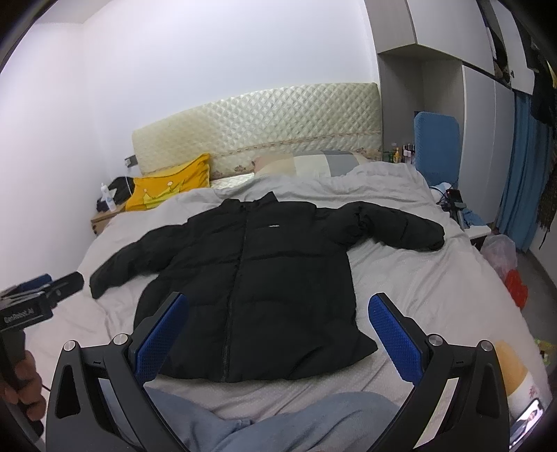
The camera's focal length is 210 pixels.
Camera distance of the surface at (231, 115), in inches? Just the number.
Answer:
45.7
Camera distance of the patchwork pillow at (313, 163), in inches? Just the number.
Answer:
40.7
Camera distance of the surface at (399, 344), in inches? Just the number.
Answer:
2.9
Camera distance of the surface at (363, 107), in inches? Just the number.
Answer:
42.7
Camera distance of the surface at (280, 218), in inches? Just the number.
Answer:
27.7
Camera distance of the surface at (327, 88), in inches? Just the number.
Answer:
41.0
